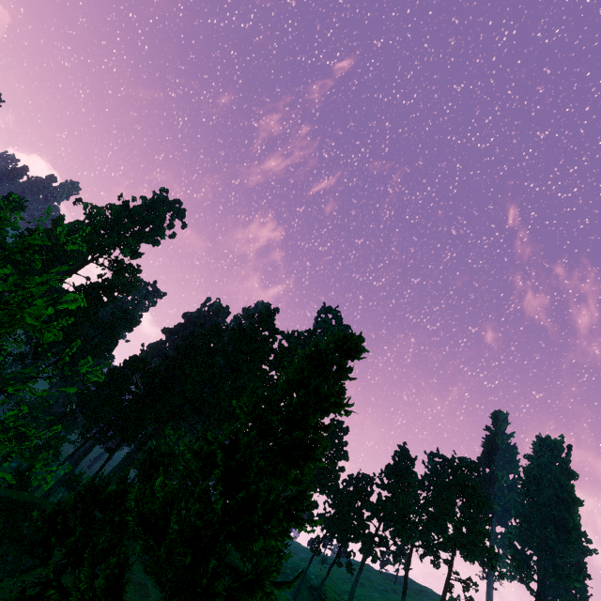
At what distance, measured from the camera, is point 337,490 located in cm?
5753

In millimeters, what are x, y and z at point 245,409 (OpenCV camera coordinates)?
(-2592, 5162, 14180)

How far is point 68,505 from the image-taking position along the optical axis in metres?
19.8

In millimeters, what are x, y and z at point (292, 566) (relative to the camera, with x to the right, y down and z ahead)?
(-1783, 59469, 67125)

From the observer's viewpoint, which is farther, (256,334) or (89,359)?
(256,334)

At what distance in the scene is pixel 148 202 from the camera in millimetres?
65812

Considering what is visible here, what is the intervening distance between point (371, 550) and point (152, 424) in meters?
44.9

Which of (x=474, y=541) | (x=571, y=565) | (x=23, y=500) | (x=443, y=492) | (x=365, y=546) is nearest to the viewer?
(x=23, y=500)

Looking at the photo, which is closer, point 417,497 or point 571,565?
point 417,497

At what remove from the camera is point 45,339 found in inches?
368

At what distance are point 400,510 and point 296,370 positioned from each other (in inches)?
2083

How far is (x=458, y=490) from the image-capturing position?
2282 inches

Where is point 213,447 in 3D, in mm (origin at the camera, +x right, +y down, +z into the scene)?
(-3661, 6194, 12664)

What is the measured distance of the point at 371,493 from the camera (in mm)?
56312

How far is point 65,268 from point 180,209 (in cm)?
6844

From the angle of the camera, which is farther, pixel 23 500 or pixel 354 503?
pixel 354 503

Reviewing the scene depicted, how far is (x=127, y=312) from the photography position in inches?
2467

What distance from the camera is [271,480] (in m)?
15.3

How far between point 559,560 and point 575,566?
3.59 m

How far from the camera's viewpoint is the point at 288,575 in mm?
64000

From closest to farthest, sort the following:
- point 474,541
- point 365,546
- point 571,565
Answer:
1. point 474,541
2. point 365,546
3. point 571,565

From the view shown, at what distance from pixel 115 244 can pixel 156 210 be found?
13.4m

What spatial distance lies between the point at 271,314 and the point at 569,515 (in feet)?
266
